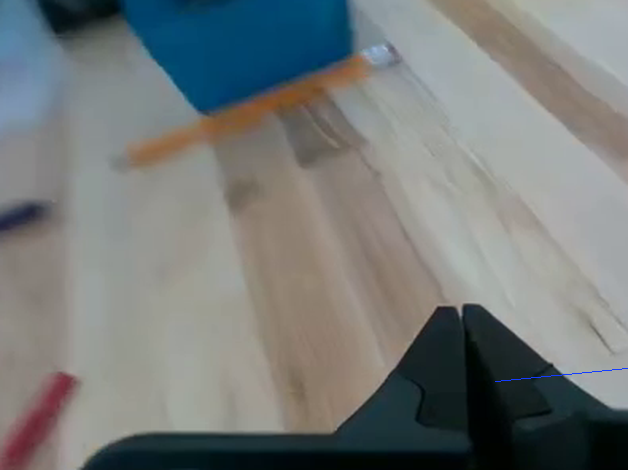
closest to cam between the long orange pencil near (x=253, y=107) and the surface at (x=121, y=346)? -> the surface at (x=121, y=346)
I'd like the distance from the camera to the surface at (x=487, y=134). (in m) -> 0.262 meters
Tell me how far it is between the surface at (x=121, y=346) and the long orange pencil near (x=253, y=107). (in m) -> 0.164 meters
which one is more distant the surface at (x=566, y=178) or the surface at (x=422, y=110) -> the surface at (x=422, y=110)
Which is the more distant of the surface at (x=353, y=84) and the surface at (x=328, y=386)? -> the surface at (x=353, y=84)
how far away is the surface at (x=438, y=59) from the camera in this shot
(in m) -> 0.318 meters
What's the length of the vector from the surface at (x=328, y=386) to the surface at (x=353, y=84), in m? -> 0.198 meters
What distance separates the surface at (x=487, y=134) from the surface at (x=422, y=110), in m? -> 0.044 meters
